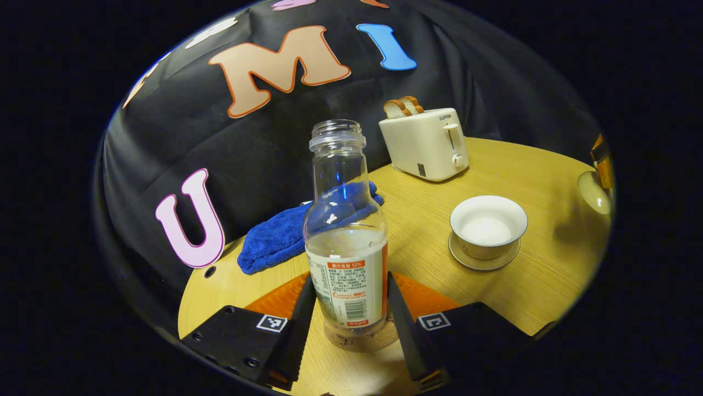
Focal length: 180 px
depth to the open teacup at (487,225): 16.8 cm
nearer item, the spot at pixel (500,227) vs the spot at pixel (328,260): the spot at pixel (328,260)
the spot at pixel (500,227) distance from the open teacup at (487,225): 1.9 cm
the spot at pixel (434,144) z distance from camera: 29.5 cm
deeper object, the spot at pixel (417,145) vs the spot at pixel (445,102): the spot at pixel (445,102)
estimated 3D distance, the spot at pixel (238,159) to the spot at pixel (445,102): 72.0 cm
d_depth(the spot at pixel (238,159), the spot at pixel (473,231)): 21.4 cm
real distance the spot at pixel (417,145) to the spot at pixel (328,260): 31.6 cm
